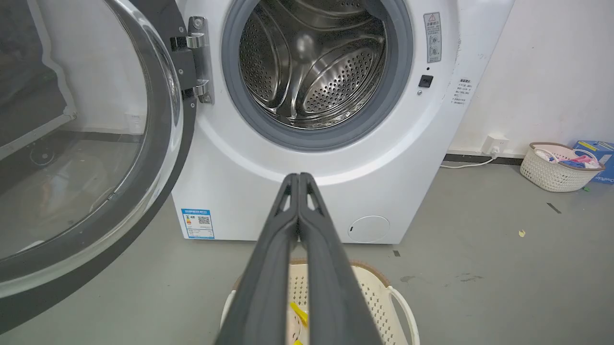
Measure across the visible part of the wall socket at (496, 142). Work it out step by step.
Physical size ≈ 10.9 cm
Edge pixels: (490, 155), (500, 134)
Apparent size = √((500 − 490)² + (155 − 134)²) = 23 px
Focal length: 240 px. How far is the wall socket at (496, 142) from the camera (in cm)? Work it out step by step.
Distance from the camera = focal length × physical size / apparent size = 240 × 10.9 / 23 = 113.7 cm
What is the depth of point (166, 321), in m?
0.478
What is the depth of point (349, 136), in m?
0.490
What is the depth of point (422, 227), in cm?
78.0
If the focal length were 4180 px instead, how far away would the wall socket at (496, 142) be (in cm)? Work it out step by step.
Distance from the camera = focal length × physical size / apparent size = 4180 × 10.9 / 23 = 1981.0 cm
